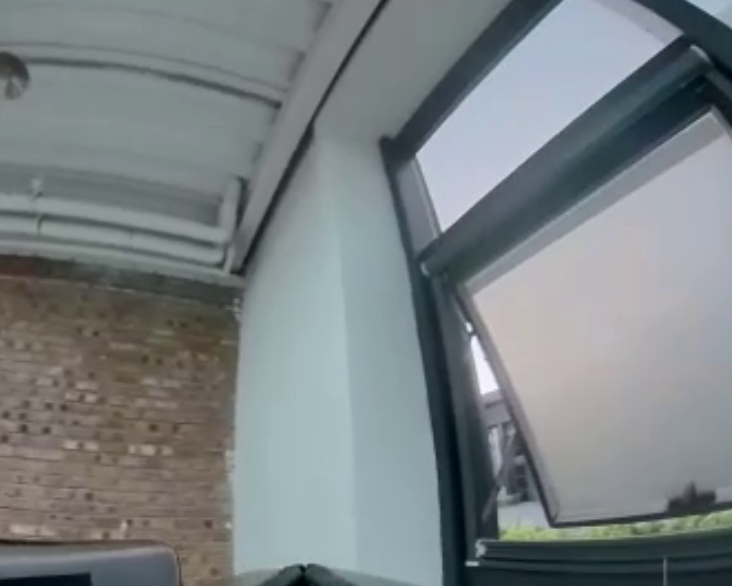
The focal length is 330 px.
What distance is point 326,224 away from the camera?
3.560 feet

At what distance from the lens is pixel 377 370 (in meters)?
0.796

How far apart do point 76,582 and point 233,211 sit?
1903 millimetres

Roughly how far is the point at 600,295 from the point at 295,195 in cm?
118.3

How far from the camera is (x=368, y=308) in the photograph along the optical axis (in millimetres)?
894

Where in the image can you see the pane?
[664, 343]

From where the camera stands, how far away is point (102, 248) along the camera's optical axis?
1.523 m

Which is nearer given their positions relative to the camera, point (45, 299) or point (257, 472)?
point (257, 472)

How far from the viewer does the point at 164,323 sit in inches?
65.10

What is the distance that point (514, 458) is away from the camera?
33.95 inches

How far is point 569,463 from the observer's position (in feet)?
2.604

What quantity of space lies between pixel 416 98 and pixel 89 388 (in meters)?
1.929

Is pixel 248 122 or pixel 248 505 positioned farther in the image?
pixel 248 122

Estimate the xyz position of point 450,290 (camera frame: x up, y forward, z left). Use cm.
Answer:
(1.1, 101.4, -24.6)

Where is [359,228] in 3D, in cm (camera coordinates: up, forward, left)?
(19.7, 107.0, 1.8)

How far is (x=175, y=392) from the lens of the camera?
58.23 inches

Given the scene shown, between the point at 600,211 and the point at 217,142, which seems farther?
the point at 217,142

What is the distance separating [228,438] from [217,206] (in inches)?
54.52
